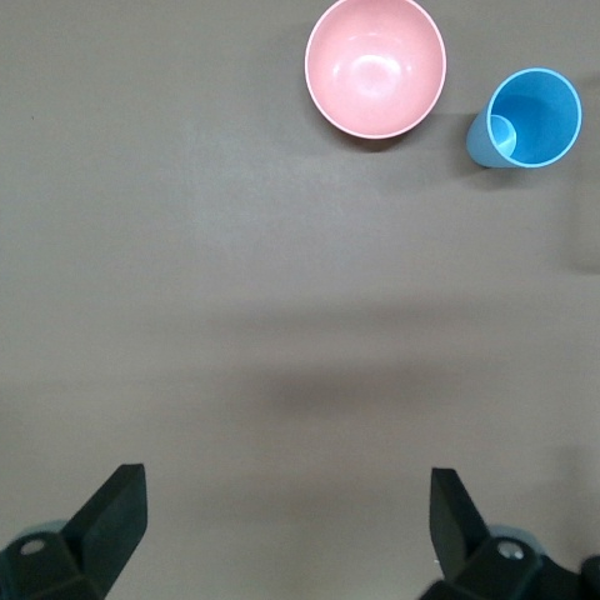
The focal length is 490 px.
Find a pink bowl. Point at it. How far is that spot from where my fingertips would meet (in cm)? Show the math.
Where the fingertips would meet: pixel (292, 478), depth ≈ 16.4 cm
Pink bowl: pixel (375, 56), depth ≈ 49.2 cm
Ahead = object depth - fingertip depth = 49.2 - 16.4 = 32.8 cm
Right of the fingertips ≈ 6.3 cm
Down from the fingertips ≈ -31.1 cm
Total distance = sqrt(ahead^2 + right^2 + down^2) = sqrt(32.8^2 + 6.3^2 + (-31.1)^2) = 45.6 cm
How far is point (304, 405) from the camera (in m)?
0.56
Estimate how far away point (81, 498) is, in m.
0.57
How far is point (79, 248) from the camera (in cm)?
53.1
